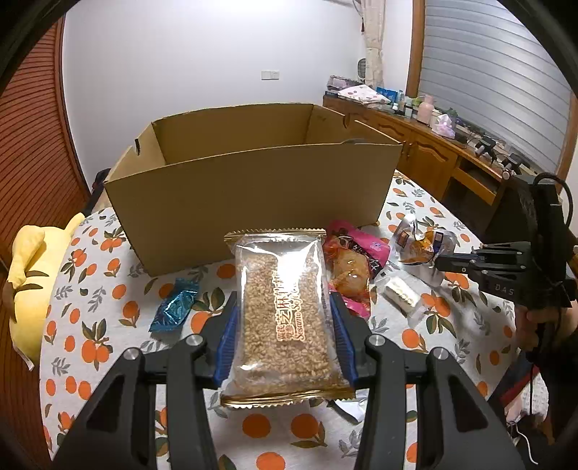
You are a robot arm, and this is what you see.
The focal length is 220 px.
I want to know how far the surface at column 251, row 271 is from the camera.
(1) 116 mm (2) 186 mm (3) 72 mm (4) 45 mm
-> 1
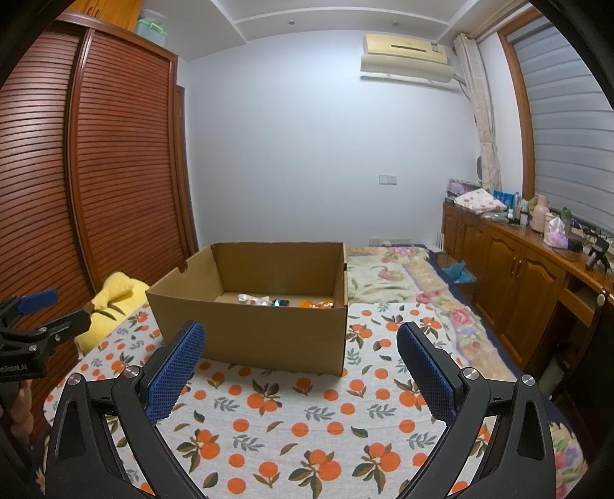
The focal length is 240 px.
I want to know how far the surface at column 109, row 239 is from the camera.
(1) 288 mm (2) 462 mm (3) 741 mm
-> 3
